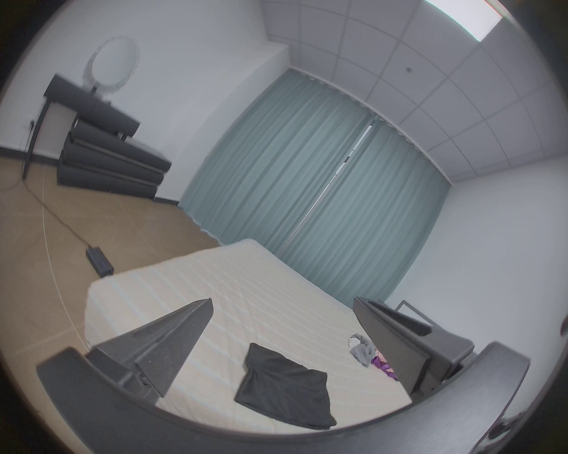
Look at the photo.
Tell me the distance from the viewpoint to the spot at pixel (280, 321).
0.65 metres
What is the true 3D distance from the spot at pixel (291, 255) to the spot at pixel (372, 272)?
1.13 metres
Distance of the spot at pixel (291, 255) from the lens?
1.93 metres
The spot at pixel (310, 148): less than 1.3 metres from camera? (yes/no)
no
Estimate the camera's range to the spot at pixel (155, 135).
1.37 metres
